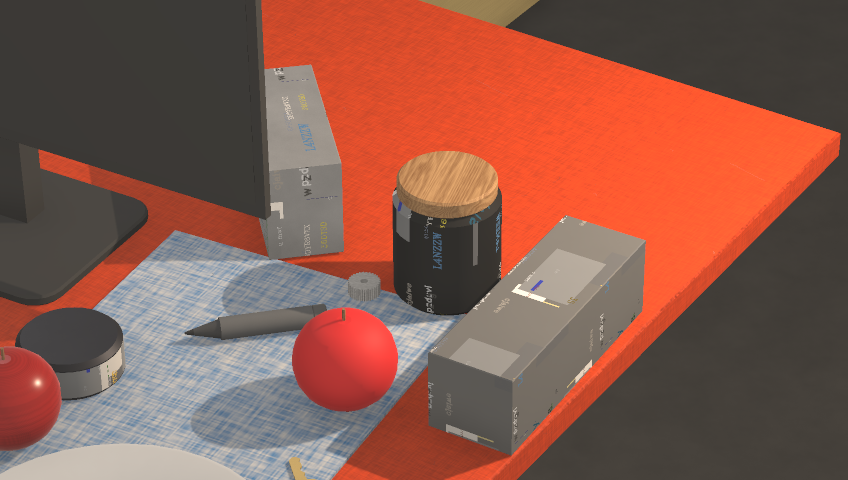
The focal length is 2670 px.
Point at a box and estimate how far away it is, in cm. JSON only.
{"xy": [535, 334], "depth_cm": 204.4}
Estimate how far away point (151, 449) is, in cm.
200.7
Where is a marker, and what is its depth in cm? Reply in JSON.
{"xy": [258, 323], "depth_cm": 215.0}
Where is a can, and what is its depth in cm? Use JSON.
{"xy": [77, 349], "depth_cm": 208.9}
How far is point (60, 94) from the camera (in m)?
2.17
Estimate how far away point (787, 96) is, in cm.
373.8
